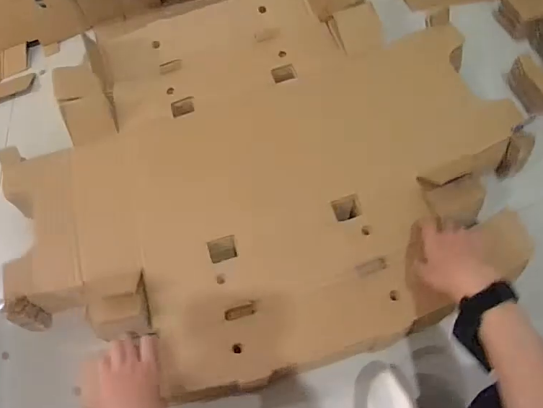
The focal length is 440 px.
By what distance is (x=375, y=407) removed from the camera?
47.4 cm

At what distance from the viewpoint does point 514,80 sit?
2.331 feet

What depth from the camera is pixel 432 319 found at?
0.530m

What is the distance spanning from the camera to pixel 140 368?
18.51 inches

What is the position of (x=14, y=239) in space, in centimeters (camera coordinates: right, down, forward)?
(-46.6, 7.3, 71.4)

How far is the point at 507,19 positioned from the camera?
791 mm

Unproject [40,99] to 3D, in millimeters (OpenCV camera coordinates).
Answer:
(-487, -223, 834)

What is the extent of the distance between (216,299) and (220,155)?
0.723ft

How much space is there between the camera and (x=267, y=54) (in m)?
0.722

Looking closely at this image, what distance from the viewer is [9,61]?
2.935 ft

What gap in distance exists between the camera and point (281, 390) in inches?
22.02

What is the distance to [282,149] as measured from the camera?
651 mm

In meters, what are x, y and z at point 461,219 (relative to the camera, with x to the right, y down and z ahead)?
(0.247, 0.022, 0.532)
